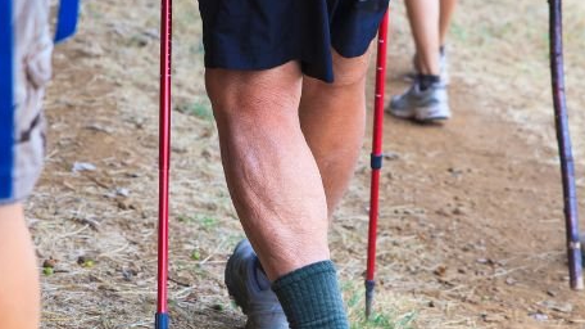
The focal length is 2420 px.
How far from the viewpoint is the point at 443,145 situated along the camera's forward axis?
10.2m

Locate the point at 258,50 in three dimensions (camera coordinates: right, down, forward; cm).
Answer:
(-7, -22, 464)

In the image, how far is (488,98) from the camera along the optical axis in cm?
1164

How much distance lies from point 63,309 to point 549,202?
3.60m

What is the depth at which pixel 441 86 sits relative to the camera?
1055 centimetres

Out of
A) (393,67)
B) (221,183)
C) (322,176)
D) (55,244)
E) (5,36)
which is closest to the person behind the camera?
(5,36)

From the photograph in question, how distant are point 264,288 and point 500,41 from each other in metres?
8.23

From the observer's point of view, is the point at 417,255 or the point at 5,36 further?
the point at 417,255

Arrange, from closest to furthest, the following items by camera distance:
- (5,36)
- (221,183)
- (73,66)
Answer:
(5,36)
(221,183)
(73,66)

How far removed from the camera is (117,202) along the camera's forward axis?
7.56 meters

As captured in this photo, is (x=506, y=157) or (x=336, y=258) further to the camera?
(x=506, y=157)

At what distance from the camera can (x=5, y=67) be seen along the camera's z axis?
2.92 meters

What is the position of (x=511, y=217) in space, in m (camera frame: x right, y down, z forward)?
(0.80, 0.20, 8.87)

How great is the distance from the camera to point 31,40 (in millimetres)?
3026

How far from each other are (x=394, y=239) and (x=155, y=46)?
322 centimetres

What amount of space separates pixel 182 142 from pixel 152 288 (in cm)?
249

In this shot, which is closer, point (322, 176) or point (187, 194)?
point (322, 176)

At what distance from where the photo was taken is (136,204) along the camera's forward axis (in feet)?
24.8

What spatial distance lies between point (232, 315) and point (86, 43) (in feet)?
15.2

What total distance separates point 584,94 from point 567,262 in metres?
4.32

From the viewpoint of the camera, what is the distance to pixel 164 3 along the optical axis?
16.4ft

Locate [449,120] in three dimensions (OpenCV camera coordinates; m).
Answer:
(0.71, -0.20, 10.84)

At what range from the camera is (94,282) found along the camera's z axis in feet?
21.0
